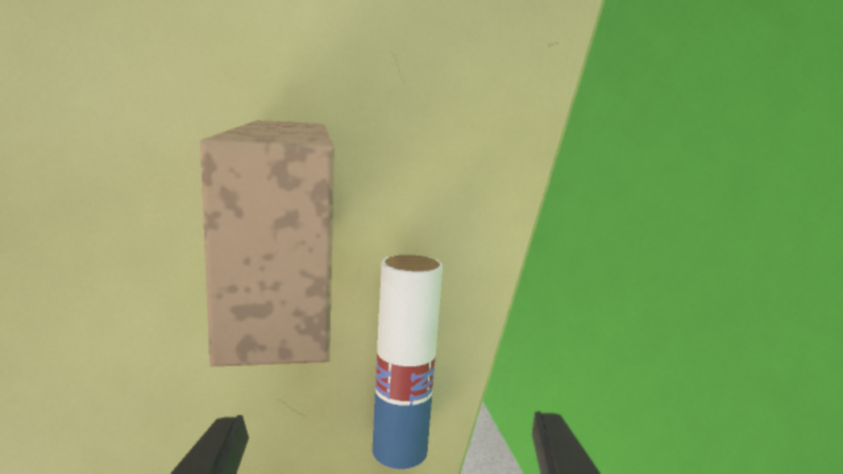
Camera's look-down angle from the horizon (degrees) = 71
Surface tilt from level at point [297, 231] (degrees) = 0
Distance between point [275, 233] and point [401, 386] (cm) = 9.1
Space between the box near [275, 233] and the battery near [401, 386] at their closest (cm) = 1.8
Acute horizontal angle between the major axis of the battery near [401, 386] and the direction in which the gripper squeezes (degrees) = 85
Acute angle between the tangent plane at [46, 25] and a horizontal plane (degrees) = 0
